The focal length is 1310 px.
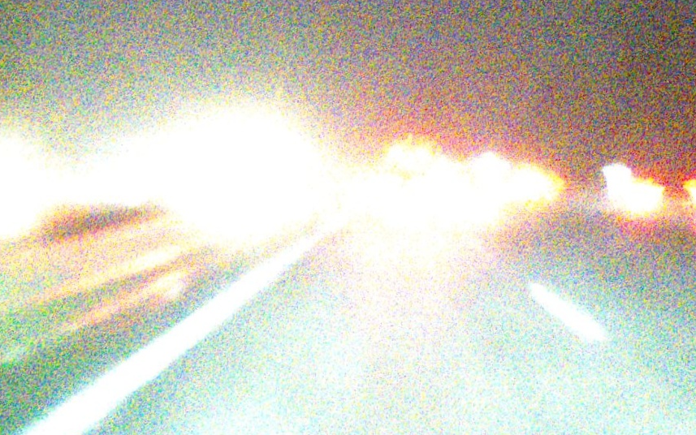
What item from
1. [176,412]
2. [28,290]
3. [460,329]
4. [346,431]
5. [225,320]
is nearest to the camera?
[346,431]

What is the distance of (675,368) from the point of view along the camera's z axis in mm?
10510

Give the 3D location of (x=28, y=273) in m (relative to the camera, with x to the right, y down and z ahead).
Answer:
(-2.86, 0.48, 12.01)

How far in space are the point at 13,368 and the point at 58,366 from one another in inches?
18.1

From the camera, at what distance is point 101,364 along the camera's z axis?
35.2 feet

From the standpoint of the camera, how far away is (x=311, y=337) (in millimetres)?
12519

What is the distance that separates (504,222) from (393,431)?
40.9 m

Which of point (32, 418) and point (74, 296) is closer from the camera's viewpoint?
point (32, 418)

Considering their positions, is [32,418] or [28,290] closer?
[32,418]

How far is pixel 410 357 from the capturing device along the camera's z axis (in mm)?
11109

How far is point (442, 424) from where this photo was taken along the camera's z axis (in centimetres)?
819

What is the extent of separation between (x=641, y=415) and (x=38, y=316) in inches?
226

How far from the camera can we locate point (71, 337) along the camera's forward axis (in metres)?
12.7

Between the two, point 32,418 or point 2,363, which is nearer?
point 32,418

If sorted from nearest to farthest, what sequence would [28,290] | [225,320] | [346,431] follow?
[346,431] < [28,290] < [225,320]

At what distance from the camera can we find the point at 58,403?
881 centimetres

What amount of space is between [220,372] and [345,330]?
8.37 feet

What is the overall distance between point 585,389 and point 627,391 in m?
0.37

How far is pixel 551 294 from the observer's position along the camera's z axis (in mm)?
16850

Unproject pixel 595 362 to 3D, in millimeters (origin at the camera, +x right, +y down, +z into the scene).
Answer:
(2083, 1160, 10953)

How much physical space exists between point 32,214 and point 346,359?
9.02m

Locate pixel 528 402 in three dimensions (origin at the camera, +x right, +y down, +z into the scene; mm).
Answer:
(1235, 1208, 8936)

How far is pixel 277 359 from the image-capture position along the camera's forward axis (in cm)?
1131
